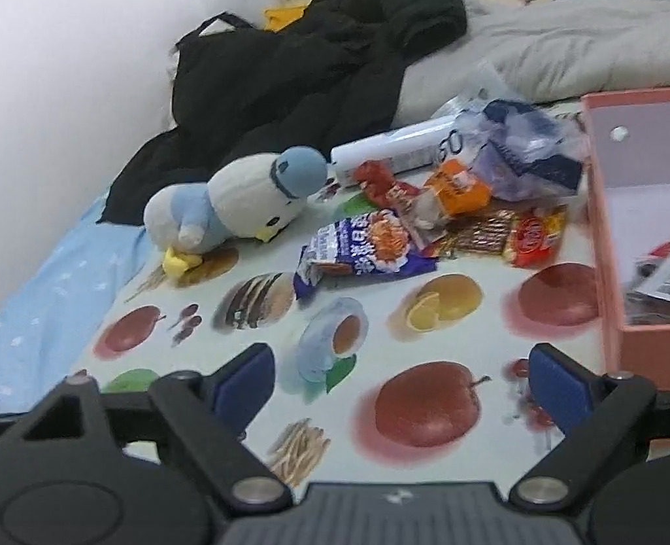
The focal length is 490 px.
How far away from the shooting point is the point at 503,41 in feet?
2.429

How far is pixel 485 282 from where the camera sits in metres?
0.446

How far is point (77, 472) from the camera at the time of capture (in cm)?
5.9

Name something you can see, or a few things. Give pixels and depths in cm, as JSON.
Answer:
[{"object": "black coat", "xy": [316, 52], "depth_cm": 76.6}, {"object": "grey duvet", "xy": [655, 39], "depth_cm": 60.5}, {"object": "plush penguin", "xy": [238, 209], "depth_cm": 58.8}, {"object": "purple-blue packet", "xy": [361, 249], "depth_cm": 52.0}, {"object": "fruit-printed mat", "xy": [446, 352], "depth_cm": 39.5}]

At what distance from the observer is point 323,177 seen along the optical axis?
58.5 centimetres

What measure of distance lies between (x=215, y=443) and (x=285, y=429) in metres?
0.330

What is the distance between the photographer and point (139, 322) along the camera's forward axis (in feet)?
1.925

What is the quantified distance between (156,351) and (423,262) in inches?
12.48

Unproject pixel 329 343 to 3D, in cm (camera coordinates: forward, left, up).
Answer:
(45.5, 0.6, -6.6)

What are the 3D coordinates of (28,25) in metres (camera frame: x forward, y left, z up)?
(1.196, 1.036, 0.758)

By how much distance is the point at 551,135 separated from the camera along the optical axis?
0.457 metres

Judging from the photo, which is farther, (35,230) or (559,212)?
(35,230)

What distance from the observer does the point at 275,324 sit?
1.649 ft

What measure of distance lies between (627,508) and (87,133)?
176.3 centimetres

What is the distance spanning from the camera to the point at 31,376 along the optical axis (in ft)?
1.833

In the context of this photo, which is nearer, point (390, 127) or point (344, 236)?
point (344, 236)

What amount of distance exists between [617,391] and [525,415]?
0.266 m

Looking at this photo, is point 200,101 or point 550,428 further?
point 200,101
